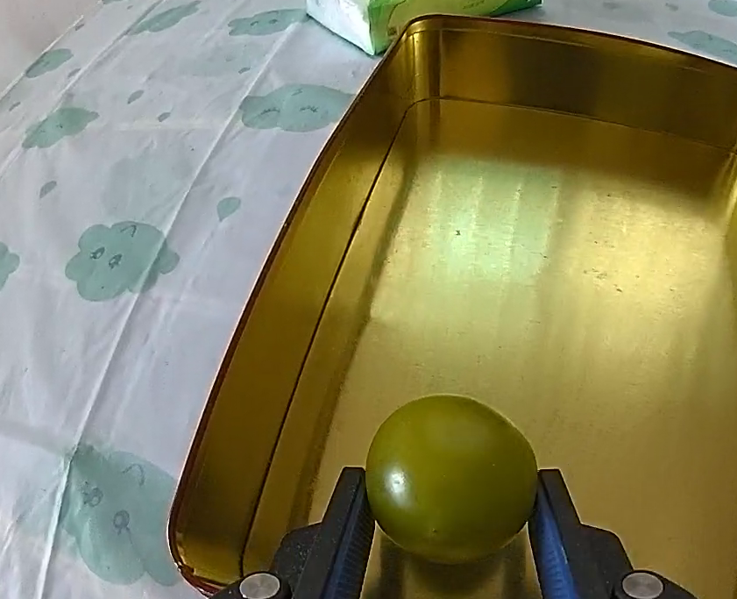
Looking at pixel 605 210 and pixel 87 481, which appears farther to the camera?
pixel 605 210

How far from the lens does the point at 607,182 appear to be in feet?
0.693

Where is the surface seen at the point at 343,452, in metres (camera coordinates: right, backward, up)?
(-0.008, -0.160, -0.046)

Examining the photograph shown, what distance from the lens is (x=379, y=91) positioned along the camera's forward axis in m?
0.204

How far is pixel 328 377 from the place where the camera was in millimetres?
175

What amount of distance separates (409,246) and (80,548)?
16.3cm

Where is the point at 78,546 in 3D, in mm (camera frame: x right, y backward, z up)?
(-104, -153, -80)

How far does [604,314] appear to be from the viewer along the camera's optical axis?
176mm

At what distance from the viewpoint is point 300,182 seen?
23.5 centimetres

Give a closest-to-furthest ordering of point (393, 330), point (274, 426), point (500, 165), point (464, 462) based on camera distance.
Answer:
point (464, 462) < point (274, 426) < point (393, 330) < point (500, 165)

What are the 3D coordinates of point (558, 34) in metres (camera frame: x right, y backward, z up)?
(0.078, -0.204, 0.117)

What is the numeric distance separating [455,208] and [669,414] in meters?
0.113

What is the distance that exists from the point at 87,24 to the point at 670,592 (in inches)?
23.22

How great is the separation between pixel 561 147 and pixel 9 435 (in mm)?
268

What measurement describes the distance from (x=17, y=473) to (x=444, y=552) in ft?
0.564

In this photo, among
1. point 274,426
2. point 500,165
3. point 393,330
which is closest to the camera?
point 274,426

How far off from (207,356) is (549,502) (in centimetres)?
13.3

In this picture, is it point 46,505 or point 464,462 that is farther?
point 46,505

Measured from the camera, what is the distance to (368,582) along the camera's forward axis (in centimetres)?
13.7

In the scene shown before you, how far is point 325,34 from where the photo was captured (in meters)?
0.320

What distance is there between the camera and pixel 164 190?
0.248 meters

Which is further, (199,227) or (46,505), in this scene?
(199,227)

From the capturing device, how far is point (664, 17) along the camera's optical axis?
30.8 cm
